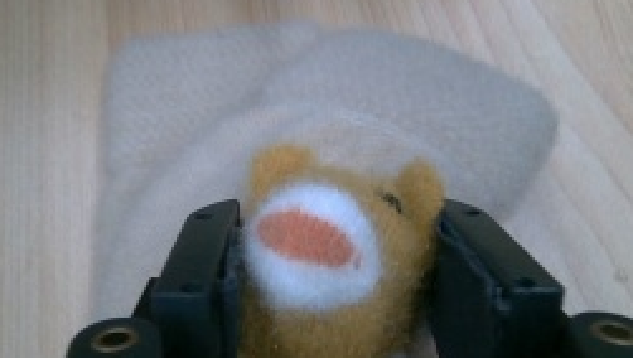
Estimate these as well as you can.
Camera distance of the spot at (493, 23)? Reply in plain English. Measured from the camera, the spot at (493, 23) is 0.204 m away.
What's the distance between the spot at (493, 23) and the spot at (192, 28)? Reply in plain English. distance from the spot at (493, 23) to the spot at (192, 28) is roughly 0.109 m
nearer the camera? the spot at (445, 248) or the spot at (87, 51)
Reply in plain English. Looking at the spot at (445, 248) and the spot at (87, 51), the camera sits closer to the spot at (445, 248).
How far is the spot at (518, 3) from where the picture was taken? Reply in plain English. From the look of it, the spot at (518, 3) is 0.207 m from the camera.
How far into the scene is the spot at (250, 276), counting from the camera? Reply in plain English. The distance from the camera to the spot at (250, 276) is 0.087 m.
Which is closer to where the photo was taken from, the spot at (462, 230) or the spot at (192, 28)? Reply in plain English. Of the two, the spot at (462, 230) and the spot at (192, 28), the one nearest the camera is the spot at (462, 230).
